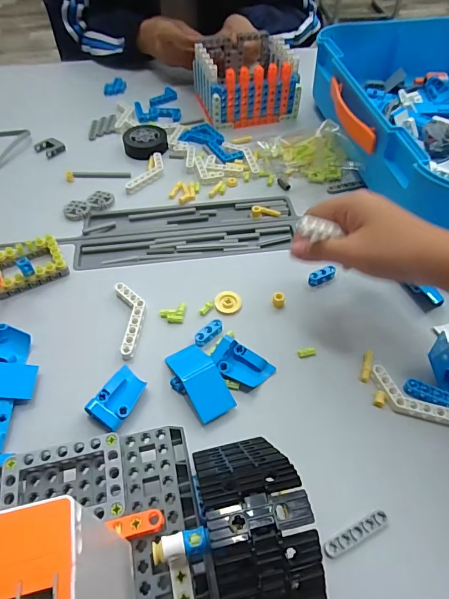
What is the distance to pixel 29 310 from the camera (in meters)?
0.383

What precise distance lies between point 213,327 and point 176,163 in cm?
26.5

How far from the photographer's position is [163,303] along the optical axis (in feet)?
1.263

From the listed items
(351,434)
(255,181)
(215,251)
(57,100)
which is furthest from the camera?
(57,100)

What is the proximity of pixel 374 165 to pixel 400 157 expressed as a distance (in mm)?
37

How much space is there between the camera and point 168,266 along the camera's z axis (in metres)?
0.417

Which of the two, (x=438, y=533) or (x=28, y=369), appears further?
(x=28, y=369)

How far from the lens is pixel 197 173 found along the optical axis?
0.506 metres

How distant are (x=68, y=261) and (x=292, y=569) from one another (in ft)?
1.128

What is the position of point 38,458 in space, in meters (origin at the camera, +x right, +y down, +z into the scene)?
(-0.115, 0.098, 0.247)

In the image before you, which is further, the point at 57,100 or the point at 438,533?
the point at 57,100

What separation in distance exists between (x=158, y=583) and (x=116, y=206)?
379mm

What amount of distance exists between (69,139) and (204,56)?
0.715 feet

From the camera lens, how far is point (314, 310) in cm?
38.4

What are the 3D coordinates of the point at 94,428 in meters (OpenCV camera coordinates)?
(-0.101, 0.100, 0.311)

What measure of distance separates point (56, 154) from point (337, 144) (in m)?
0.373

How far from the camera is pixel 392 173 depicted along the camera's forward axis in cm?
41.6

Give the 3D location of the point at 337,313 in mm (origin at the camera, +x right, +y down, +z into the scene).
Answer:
(106, 13, 379)

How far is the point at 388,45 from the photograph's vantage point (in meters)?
0.600

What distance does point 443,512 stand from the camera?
27.6 centimetres

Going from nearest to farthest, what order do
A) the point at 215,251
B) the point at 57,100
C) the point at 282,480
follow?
the point at 282,480 → the point at 215,251 → the point at 57,100

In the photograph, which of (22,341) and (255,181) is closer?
(22,341)

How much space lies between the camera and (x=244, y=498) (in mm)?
187
